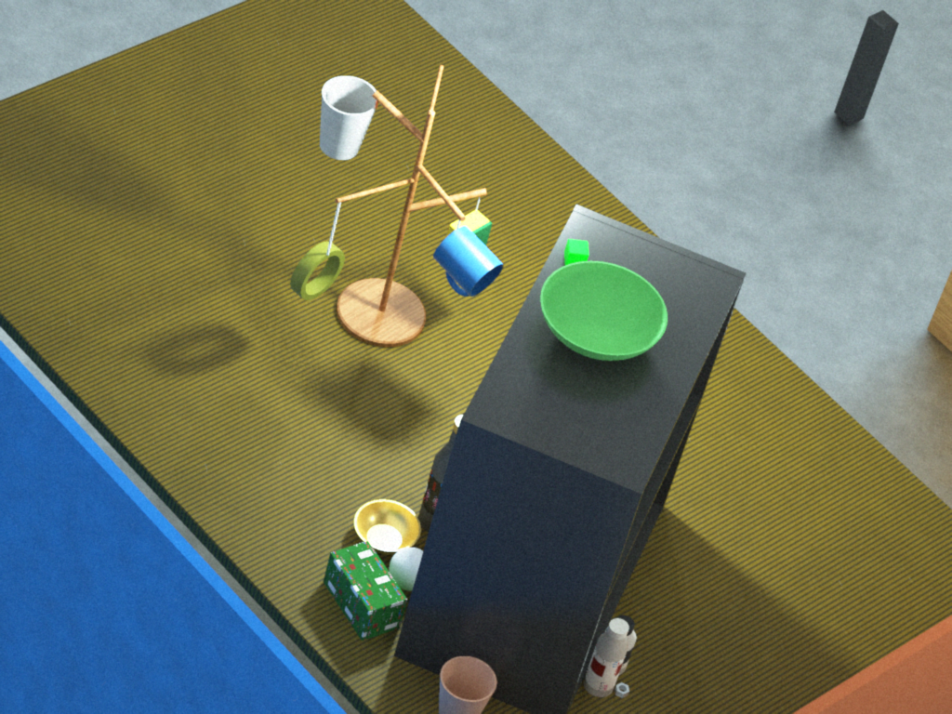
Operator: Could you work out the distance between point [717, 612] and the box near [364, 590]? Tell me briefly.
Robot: roughly 0.58 m
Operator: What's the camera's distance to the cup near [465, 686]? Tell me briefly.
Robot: About 5.28 m from the camera.
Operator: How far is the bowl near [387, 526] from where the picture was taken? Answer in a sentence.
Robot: The bowl near [387, 526] sits about 5.50 m away.
